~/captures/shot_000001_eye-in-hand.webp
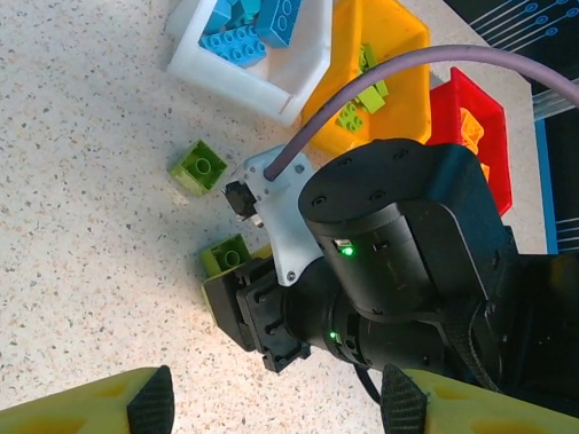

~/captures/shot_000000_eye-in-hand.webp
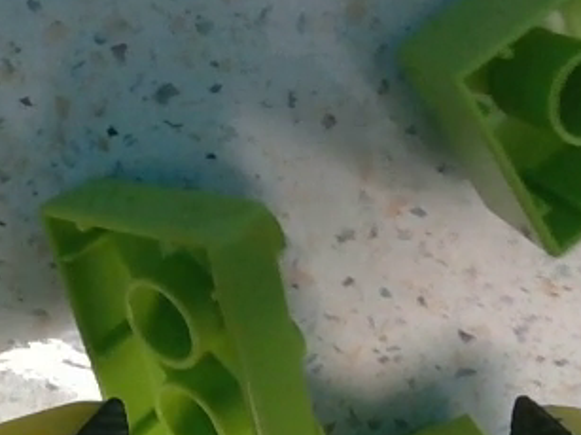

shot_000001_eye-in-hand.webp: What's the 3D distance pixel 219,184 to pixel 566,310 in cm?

27.0

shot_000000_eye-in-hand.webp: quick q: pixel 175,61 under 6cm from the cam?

No.

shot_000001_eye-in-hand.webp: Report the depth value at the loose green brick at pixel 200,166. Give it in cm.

35.3

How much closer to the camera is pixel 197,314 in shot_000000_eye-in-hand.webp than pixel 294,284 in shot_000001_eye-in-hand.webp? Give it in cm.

17.5

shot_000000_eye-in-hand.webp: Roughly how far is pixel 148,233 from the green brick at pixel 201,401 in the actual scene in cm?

2.4

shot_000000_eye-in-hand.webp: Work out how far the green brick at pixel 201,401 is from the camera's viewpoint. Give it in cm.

9.6

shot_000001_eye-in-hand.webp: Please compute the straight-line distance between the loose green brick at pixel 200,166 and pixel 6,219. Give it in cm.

14.1

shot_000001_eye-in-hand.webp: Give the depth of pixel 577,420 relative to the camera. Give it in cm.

6.7

